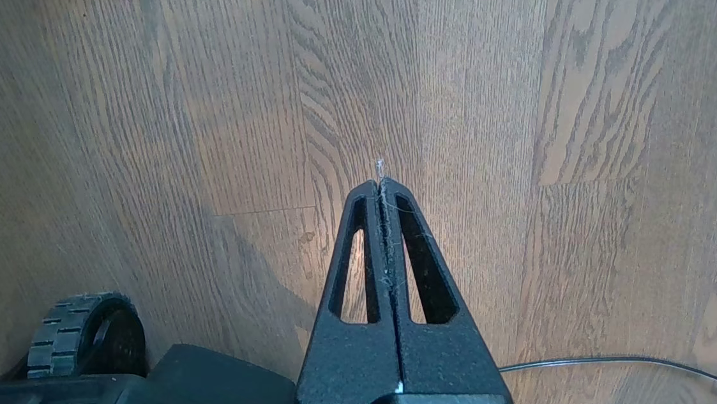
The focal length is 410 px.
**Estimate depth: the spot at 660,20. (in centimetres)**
41.2 centimetres.

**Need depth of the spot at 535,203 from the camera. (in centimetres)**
47.9 centimetres.

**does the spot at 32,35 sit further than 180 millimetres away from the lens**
Yes.

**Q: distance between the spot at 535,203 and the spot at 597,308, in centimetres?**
18.2 centimetres.

